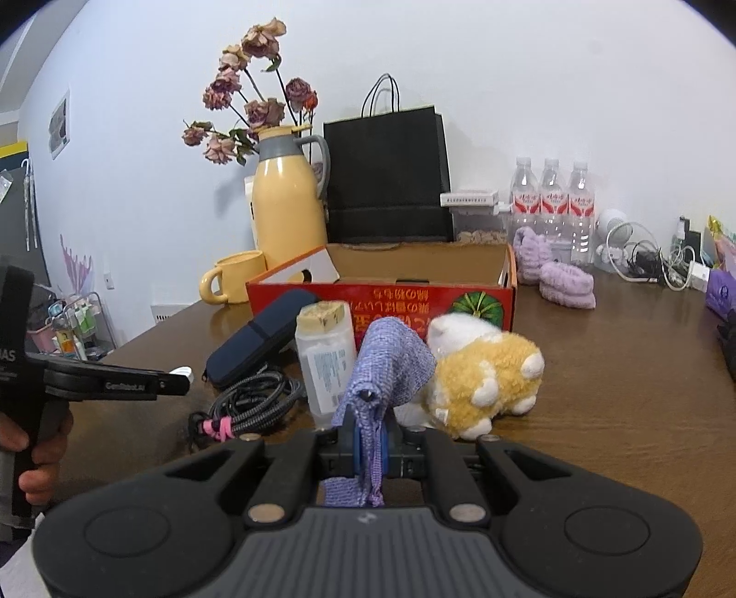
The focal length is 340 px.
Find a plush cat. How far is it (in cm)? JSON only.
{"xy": [488, 373], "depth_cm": 21.4}
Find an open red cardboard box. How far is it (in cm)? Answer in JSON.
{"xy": [382, 295], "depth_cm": 36.1}
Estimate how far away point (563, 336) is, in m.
0.36
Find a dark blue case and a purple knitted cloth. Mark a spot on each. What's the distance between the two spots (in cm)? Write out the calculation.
Dark blue case: at (258, 343), depth ≈ 32.4 cm
Purple knitted cloth: at (391, 364), depth ≈ 13.2 cm
Gap in the image plane ≈ 11.7 cm
Depth gap = 32.4 − 13.2 = 19.2 cm
Distance = √(gap in the image plane² + depth gap²) = √(11.7² + 19.2²) = 22.5 cm
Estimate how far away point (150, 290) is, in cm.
123.6
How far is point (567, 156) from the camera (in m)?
0.57
